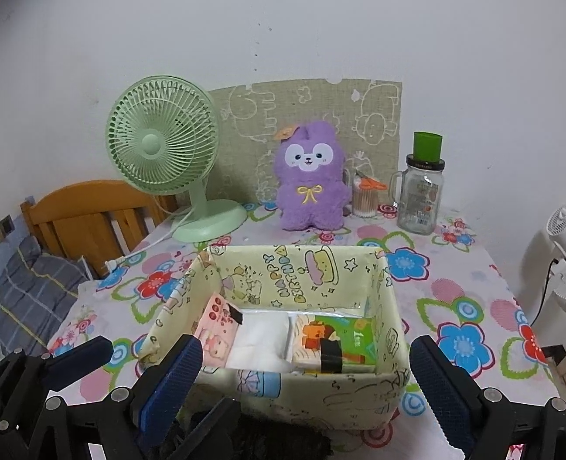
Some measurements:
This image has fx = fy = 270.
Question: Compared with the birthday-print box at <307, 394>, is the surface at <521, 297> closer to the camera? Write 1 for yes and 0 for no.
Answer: 0

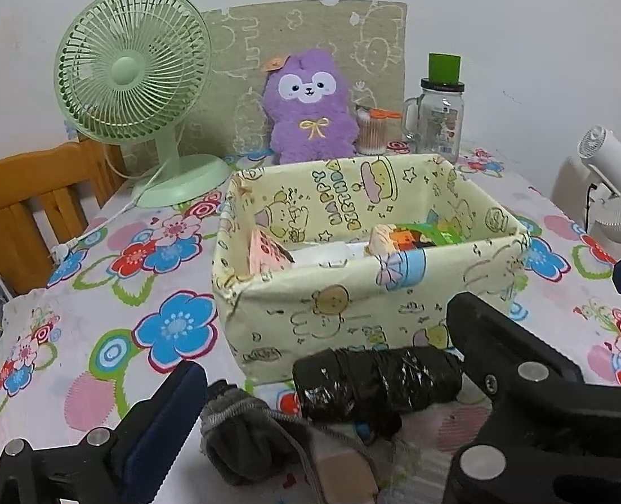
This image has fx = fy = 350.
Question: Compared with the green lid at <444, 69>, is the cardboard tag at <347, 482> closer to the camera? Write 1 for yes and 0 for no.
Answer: 1

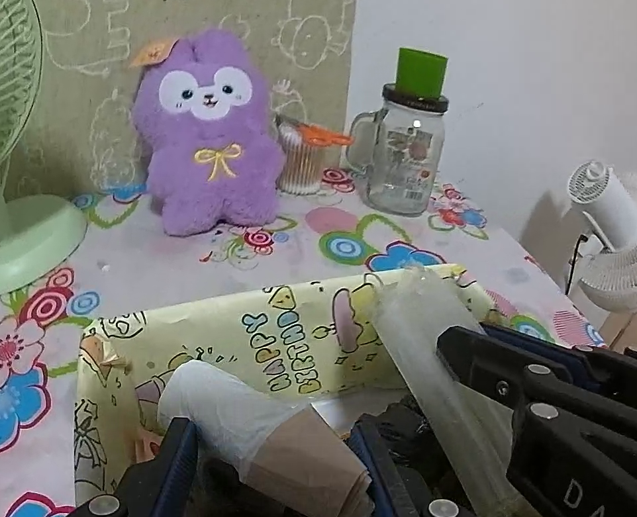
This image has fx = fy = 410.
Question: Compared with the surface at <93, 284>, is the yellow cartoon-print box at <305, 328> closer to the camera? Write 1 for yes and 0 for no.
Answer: 1

